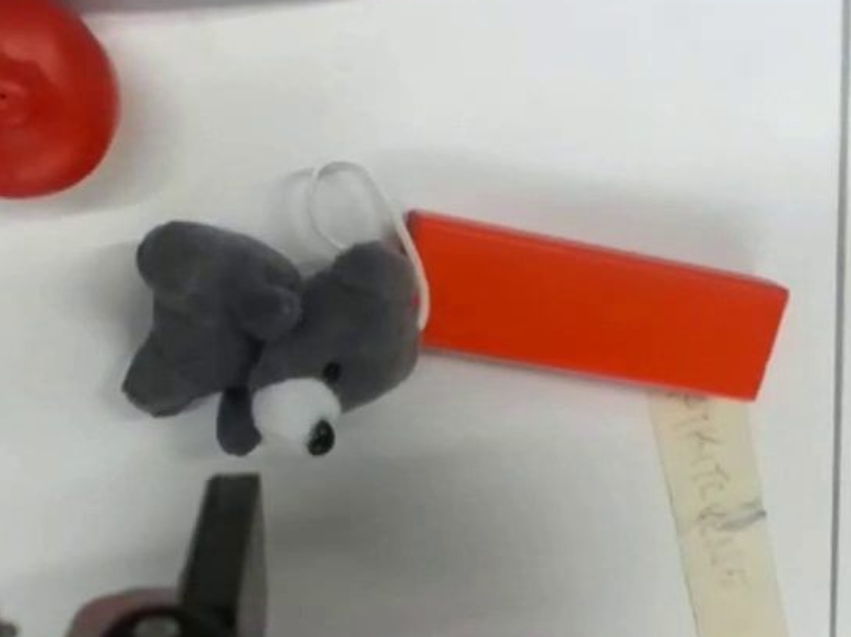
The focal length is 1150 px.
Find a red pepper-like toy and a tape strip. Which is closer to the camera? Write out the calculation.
Red pepper-like toy: pixel (7, 96), depth ≈ 21.0 cm
Tape strip: pixel (721, 548), depth ≈ 30.4 cm
Comparison: 21.0 < 30.4
Closer: red pepper-like toy
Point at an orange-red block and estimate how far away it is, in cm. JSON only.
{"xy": [595, 303], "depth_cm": 26.6}
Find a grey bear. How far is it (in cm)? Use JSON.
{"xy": [211, 309], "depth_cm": 24.0}
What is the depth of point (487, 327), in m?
0.27
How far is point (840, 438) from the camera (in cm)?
29.8
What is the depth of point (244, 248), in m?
0.24
